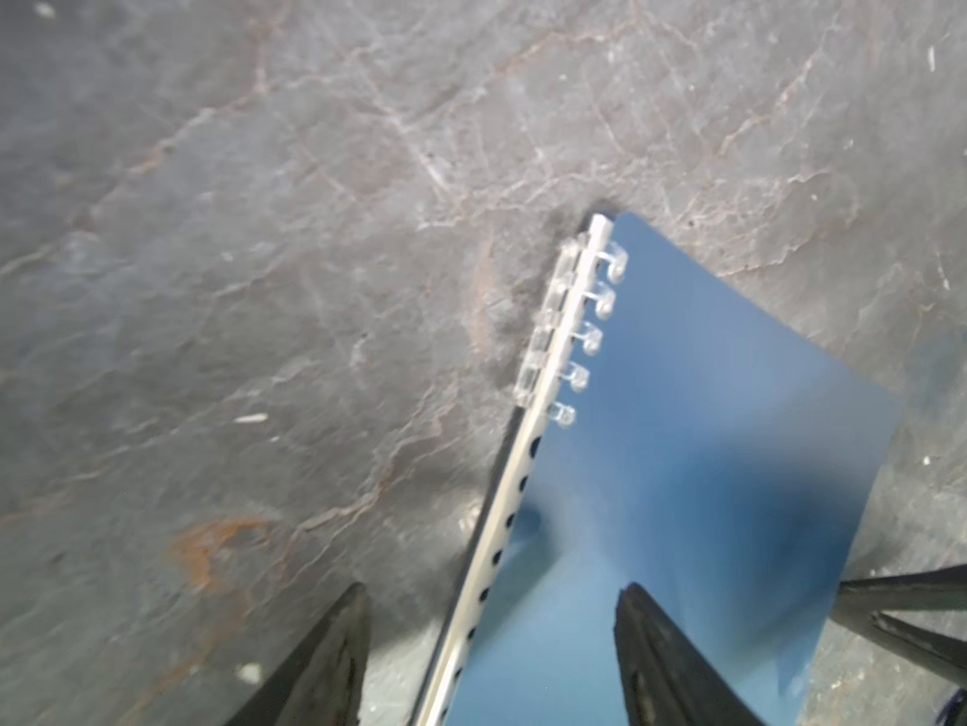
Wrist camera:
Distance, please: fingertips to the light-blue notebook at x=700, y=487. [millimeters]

~77 millimeters

